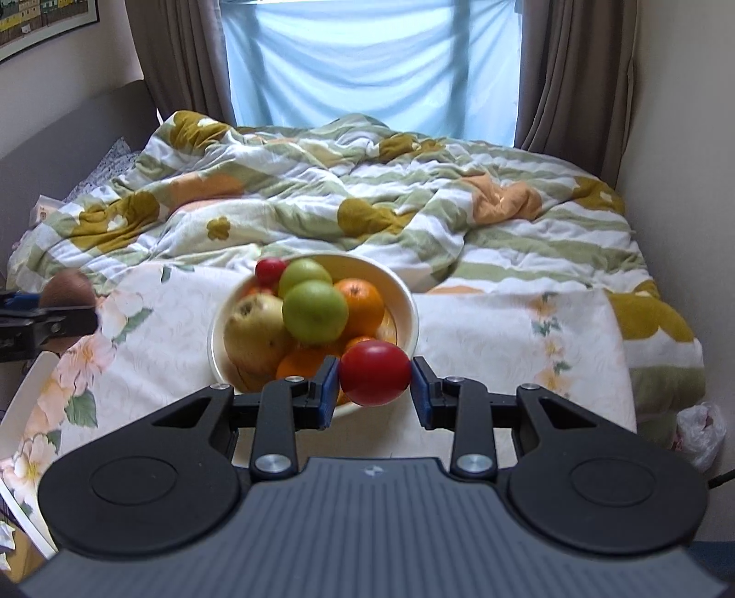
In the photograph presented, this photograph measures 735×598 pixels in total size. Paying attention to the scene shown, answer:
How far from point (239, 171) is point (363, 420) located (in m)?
0.812

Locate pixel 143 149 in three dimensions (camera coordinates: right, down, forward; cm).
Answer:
(-106.2, -62.6, 123.5)

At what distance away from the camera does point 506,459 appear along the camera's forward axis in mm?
212

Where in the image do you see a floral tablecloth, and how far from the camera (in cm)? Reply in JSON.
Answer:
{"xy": [506, 331], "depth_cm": 32.2}

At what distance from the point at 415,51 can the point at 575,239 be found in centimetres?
98.0

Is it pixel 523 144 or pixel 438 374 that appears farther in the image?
pixel 523 144

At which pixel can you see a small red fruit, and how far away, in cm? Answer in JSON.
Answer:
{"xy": [375, 373], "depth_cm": 12.6}

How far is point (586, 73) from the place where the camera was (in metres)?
0.870

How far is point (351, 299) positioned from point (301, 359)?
7.0cm

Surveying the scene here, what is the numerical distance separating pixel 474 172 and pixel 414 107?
0.612m

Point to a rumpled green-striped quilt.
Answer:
[368, 193]

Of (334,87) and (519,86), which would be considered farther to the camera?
(334,87)

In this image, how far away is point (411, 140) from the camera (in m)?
1.064

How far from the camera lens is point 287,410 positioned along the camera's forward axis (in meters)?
0.080

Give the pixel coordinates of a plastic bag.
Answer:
[698,433]

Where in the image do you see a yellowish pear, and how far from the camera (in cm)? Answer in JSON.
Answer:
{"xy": [253, 327], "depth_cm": 26.2}

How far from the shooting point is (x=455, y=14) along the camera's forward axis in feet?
3.227

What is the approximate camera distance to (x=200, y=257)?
0.715 metres

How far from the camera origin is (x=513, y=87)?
3.741ft

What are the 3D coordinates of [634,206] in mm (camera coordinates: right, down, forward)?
(880, -261, 881)

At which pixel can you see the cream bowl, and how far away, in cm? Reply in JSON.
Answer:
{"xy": [404, 299], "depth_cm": 31.6}

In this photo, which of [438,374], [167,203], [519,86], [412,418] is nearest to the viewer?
[412,418]

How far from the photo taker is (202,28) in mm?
982
